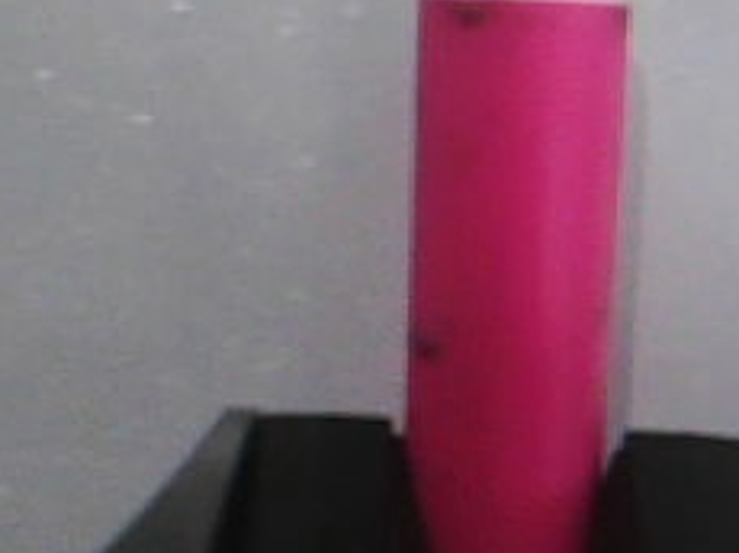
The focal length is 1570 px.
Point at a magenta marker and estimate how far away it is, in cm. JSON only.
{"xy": [522, 36], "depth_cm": 10.2}
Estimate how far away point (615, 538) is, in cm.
10.6
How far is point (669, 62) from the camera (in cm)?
14.5
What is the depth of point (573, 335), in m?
0.107
